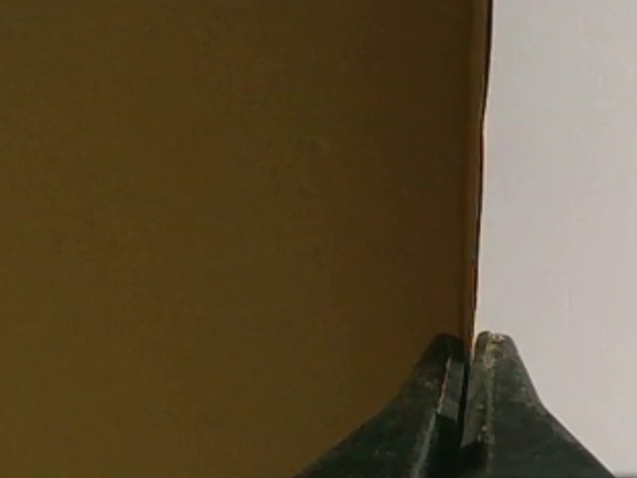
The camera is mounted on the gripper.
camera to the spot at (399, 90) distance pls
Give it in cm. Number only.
16.9

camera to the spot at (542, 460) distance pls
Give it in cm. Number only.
8.5

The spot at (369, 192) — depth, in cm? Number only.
17.7

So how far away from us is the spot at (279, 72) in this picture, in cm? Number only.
17.5

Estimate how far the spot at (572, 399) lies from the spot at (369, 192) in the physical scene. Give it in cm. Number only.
45.9

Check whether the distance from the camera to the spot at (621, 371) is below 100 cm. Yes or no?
yes

